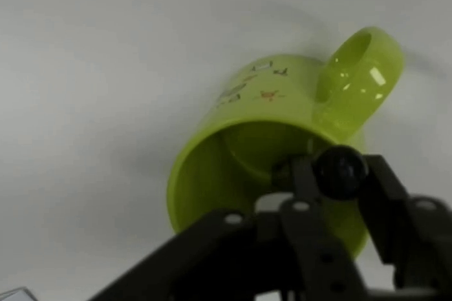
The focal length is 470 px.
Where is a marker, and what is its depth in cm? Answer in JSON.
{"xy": [341, 172], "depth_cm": 15.9}
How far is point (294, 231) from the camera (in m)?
0.114
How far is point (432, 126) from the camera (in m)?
0.268
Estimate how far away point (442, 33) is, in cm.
24.6
